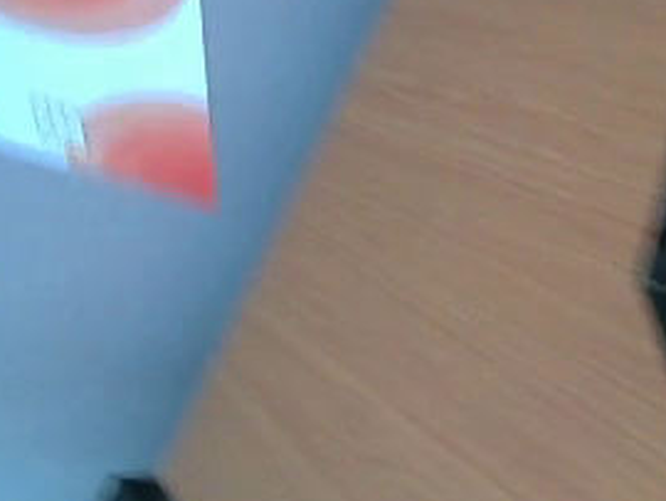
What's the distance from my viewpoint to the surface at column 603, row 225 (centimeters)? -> 43.0 centimeters
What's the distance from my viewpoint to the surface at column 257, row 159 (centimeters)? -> 73.2 centimeters
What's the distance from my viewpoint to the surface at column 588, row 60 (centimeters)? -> 47.2 centimeters
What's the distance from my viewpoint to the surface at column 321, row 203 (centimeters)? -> 63.3 centimeters
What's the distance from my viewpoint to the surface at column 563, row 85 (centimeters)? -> 48.1 centimeters
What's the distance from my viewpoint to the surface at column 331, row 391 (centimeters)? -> 56.1 centimeters
